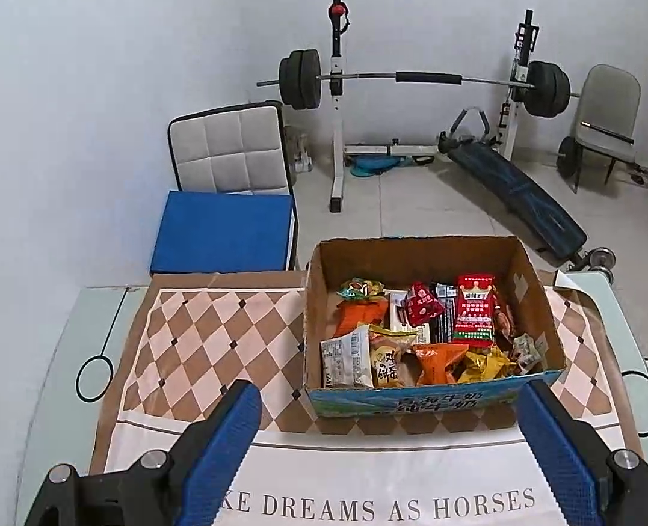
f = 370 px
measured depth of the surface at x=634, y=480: 5.4 centimeters
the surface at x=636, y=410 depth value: 39.4 centimeters
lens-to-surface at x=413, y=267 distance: 58.8 centimeters
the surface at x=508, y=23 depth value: 155.8 centimeters
